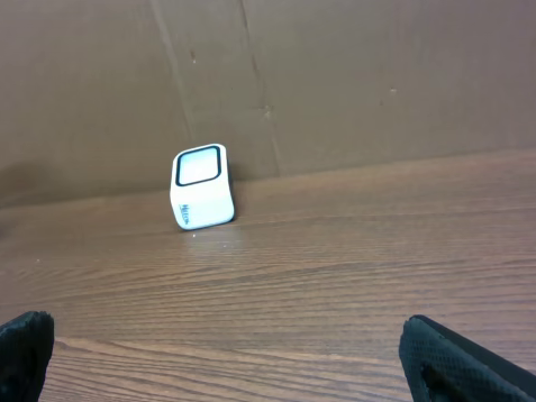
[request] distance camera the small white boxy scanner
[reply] approx. 530 millimetres
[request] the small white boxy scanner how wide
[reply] approx. 87 millimetres
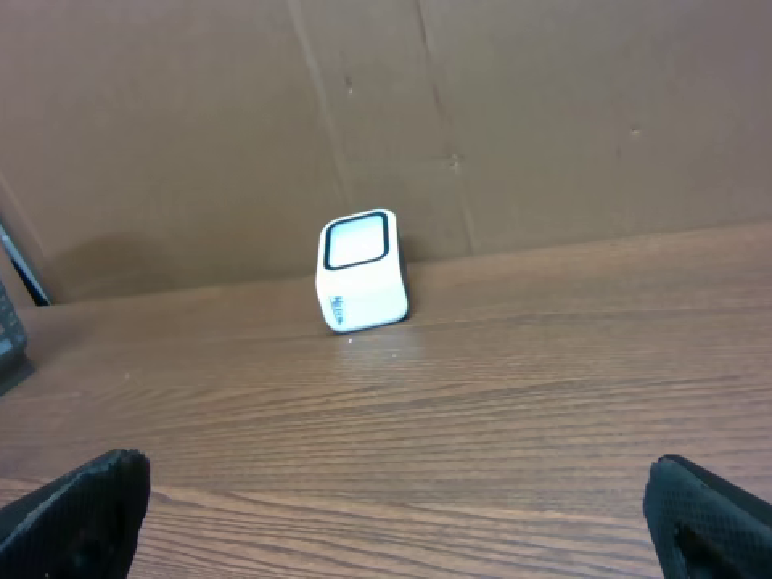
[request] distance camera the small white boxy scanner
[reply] approx. 533 millimetres
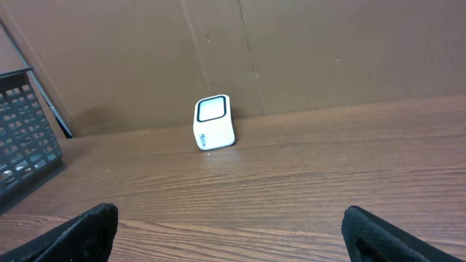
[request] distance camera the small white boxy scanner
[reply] approx. 529 millimetres
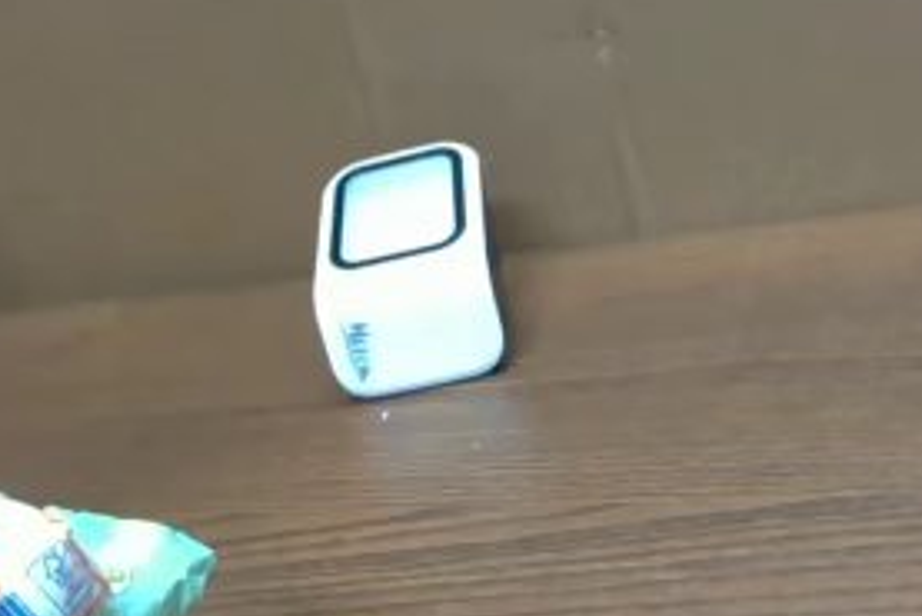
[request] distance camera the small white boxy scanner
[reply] approx. 530 millimetres
